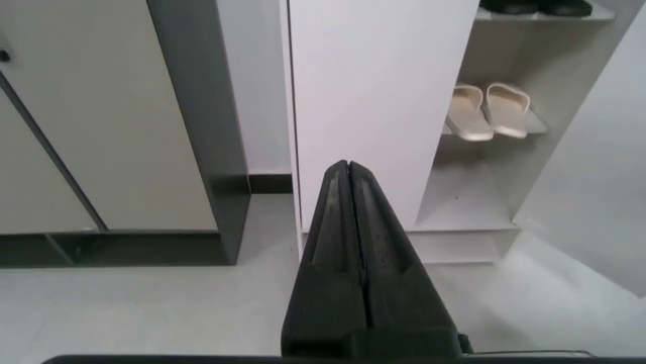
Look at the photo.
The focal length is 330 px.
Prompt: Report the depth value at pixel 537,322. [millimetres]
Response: approx. 719 millimetres

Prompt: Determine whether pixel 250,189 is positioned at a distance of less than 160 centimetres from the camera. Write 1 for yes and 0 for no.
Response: 1

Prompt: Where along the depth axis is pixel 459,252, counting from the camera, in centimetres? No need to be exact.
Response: approx. 82 centimetres

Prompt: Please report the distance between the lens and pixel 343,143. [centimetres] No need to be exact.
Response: approx. 57 centimetres

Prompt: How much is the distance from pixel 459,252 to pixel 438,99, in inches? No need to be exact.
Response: approx. 18 inches

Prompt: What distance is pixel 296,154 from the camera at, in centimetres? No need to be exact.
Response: approx. 58 centimetres

